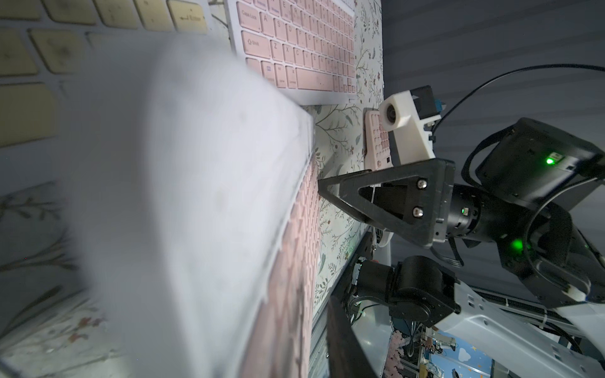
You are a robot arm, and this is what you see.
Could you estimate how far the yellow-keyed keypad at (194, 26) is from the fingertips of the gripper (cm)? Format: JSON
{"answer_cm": 16.0}
